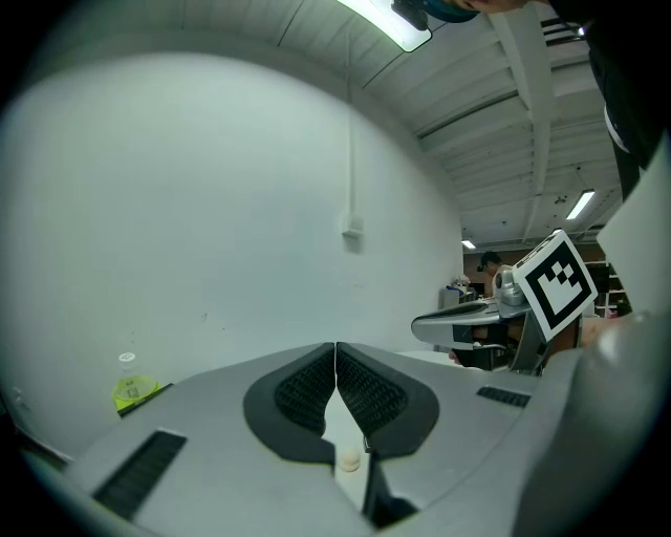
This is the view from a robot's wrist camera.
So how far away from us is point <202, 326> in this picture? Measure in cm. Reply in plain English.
Point <202, 326> lies at roughly 38.4 centimetres from the camera.

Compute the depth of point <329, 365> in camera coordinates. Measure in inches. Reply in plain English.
Seen from the camera, point <329, 365> lies at a depth of 3.8 inches.

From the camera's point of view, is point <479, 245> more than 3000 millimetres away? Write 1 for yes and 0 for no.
1

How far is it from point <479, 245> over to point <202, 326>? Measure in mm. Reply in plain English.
Going straight from point <479, 245> to point <202, 326> covers 7052 millimetres.

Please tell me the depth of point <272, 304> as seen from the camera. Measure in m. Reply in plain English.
Point <272, 304> lies at roughly 0.510 metres from the camera.

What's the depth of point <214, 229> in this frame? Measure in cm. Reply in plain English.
Point <214, 229> sits 42.0 centimetres from the camera.

